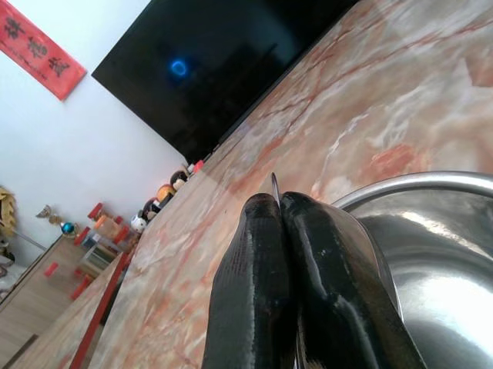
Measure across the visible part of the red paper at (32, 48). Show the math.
Real span ≈ 19.0 cm
Edges: (19, 64), (45, 34)
Span in pixels = sqrt((45 - 19)^2 + (64 - 34)^2) = 40 px
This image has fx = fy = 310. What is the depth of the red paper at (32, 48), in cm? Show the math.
Distance from the camera = focal length * real span / span in pixels = 310 * 19.0 / 40 = 147.2 cm
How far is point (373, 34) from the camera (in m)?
0.524
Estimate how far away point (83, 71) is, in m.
1.445
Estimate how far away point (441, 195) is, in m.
0.150
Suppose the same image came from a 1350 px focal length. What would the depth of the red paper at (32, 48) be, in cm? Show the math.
Distance from the camera = focal length * real span / span in pixels = 1350 * 19.0 / 40 = 641.2 cm
